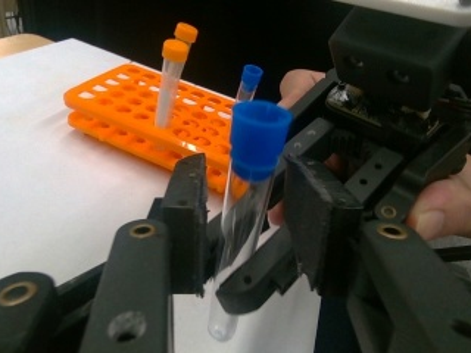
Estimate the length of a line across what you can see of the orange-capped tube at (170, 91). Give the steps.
Physical span ≈ 7.8 cm
Opposite edges: (167, 125), (176, 40)
Span in the image = √((176 − 167)² + (125 − 40)²) = 85 px
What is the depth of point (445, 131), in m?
0.13
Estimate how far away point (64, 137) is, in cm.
34.9
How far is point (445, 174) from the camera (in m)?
0.13
